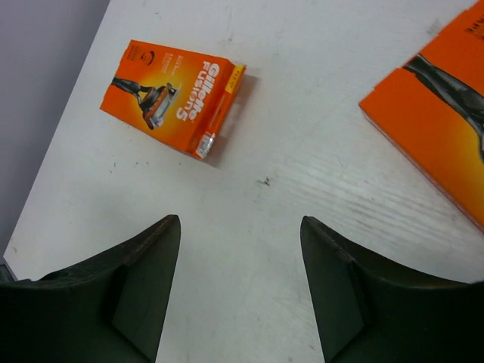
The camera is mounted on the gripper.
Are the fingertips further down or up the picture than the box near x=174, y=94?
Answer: down
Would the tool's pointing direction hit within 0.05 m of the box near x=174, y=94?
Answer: no
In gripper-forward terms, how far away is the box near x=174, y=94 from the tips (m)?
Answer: roughly 0.190 m
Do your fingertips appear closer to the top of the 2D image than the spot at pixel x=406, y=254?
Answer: yes
